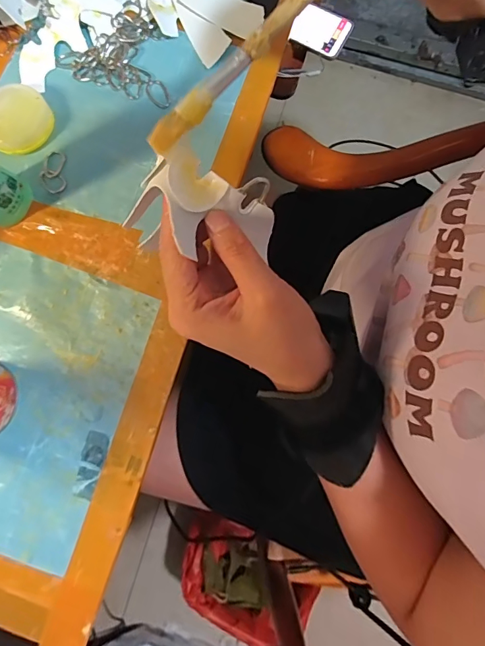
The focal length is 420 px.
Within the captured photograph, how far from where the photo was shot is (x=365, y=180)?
46.5 centimetres

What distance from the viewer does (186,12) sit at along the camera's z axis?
377mm

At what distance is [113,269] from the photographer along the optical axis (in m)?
0.39

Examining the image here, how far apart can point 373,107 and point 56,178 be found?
1.07 m

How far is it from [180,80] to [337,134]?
922mm

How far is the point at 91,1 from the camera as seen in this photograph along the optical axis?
1.176 feet

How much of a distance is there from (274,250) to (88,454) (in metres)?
0.50

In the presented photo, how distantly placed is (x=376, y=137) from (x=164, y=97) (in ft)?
3.18

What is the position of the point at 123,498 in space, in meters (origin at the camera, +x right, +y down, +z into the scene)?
(-0.098, 0.125, 0.389)

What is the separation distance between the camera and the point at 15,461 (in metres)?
0.38

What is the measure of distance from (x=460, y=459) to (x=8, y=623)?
0.35 metres

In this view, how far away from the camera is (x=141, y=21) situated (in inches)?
14.95

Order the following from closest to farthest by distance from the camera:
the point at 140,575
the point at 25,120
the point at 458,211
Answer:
the point at 458,211
the point at 25,120
the point at 140,575

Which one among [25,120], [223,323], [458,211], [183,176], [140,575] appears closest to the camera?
[183,176]

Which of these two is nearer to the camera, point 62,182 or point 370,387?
point 370,387

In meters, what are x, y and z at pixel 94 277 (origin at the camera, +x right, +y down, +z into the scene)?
(-0.138, -0.051, 0.385)

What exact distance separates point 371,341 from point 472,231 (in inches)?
4.71

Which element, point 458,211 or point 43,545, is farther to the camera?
point 43,545

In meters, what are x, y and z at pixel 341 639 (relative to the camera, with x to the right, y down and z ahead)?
(0.165, 0.506, 0.953)

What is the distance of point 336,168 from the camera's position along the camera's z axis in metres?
0.47

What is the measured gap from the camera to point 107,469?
1.273 ft

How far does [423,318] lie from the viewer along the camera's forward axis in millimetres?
276
